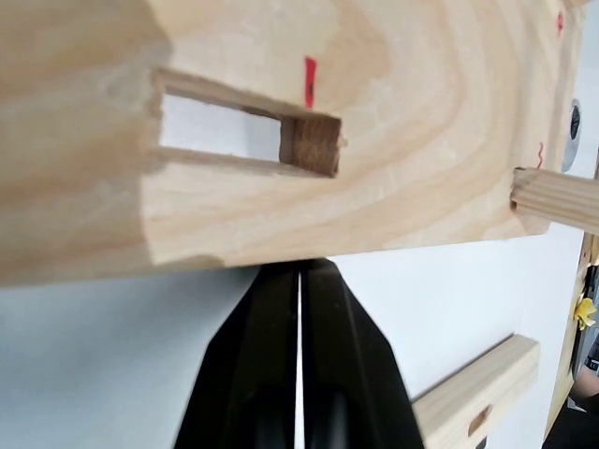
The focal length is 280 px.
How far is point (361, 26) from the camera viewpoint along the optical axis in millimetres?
74

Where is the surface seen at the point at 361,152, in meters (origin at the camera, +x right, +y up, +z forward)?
(0.018, 0.025, 0.080)

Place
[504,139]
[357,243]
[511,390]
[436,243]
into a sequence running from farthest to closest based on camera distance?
[511,390]
[504,139]
[436,243]
[357,243]

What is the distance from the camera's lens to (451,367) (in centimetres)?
19.8

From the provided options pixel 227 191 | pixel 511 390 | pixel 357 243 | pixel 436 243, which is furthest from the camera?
pixel 511 390

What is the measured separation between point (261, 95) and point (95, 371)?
86 mm

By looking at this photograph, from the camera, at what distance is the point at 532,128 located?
14.8 centimetres

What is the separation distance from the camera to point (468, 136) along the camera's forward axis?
0.360 feet

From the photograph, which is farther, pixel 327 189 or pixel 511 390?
pixel 511 390

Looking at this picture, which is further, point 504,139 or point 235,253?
point 504,139

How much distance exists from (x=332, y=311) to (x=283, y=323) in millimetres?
12

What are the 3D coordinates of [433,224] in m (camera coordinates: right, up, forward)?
(0.050, 0.007, 0.105)

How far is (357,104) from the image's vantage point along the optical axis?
0.253 feet

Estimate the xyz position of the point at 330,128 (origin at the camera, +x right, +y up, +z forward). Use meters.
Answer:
(0.009, 0.031, 0.077)

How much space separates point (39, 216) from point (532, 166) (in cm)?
19.1

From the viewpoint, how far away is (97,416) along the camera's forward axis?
81 mm

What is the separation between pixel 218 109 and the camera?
0.260ft

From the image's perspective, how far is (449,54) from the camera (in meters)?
0.096

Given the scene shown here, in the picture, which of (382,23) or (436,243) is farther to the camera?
(436,243)

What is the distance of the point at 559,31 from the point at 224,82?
203 mm

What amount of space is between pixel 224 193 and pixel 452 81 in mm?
91

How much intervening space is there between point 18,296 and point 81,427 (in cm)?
4.1

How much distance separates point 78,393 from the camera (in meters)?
0.077
